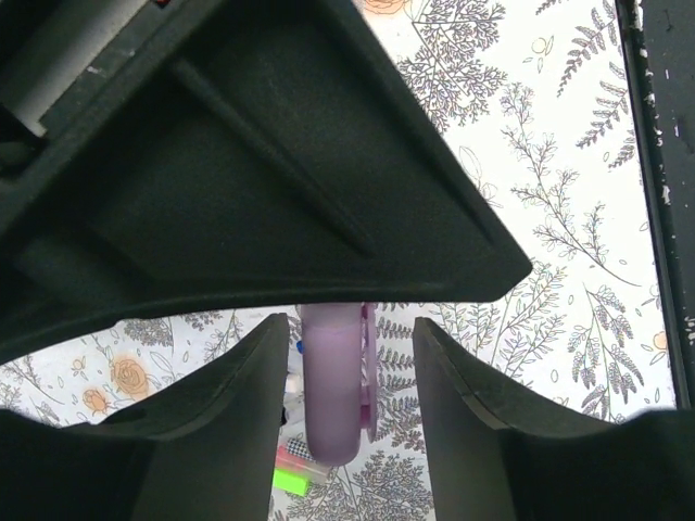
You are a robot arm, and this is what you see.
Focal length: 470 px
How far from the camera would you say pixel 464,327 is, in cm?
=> Looks like 27.7 centimetres.
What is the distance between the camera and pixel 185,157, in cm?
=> Maybe 7.7 centimetres.
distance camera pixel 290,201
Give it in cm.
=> Approximately 8.4 centimetres.
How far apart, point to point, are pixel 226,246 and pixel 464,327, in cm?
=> That's roughly 21.7 centimetres.
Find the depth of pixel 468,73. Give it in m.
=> About 0.250 metres.
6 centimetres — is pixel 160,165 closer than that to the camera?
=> no
